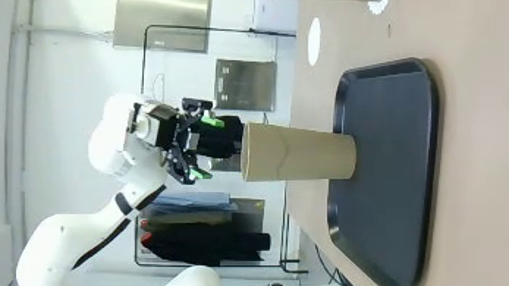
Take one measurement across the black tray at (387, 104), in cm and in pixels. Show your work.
Real size ≈ 26.1 cm
Opposite edges: (374, 280), (390, 64)
Size in the image = √((390 − 374)² + (280 − 64)²) = 217 px
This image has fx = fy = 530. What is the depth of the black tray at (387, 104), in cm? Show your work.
Distance from the camera = focal length × real size ÷ size in the image = 530 × 26.1 ÷ 217 = 63.7 cm
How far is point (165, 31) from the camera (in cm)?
427.4
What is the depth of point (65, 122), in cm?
415.5
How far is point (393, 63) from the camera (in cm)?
59.1
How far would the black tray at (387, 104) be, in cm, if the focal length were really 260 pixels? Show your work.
Distance from the camera = focal length × real size ÷ size in the image = 260 × 26.1 ÷ 217 = 31.3 cm
